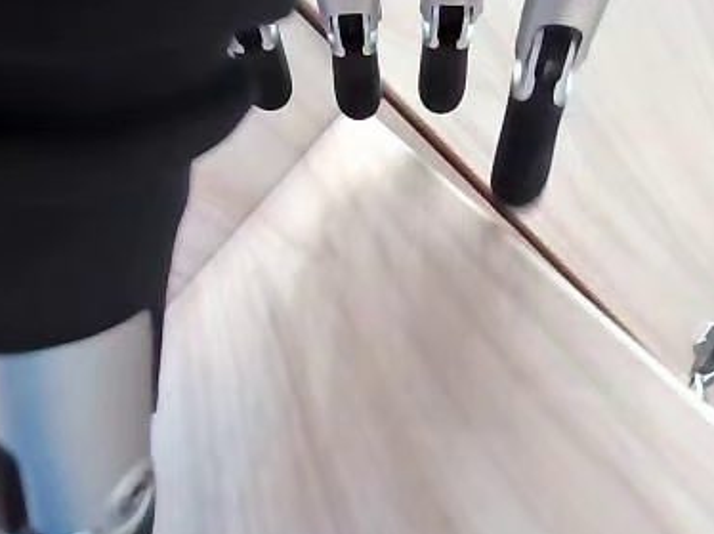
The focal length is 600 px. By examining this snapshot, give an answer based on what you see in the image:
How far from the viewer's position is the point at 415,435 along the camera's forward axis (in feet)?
0.364

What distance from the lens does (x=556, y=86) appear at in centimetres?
14.0

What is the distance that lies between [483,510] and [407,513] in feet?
0.046

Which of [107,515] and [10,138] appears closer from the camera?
[10,138]

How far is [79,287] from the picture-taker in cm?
6.1

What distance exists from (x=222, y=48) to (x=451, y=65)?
0.122 metres

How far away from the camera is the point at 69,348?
0.064 metres

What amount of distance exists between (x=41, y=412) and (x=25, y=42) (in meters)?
0.041

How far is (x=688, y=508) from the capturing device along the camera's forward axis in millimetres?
79

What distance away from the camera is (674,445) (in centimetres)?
8.4

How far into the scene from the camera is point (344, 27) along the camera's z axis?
0.504ft

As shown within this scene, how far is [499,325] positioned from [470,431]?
0.021 meters

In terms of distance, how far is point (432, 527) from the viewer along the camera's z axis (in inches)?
3.90

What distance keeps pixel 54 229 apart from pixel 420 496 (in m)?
0.075

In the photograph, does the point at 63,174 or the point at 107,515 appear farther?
the point at 107,515

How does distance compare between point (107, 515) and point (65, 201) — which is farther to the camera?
point (107, 515)

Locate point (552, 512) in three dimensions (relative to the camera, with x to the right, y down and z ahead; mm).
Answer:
(28, 36, 89)

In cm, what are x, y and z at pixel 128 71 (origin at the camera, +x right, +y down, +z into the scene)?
(-2.0, -1.7, 5.2)

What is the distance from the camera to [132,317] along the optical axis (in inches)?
2.70

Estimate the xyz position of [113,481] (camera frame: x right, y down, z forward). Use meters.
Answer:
(-0.032, 0.028, 0.077)
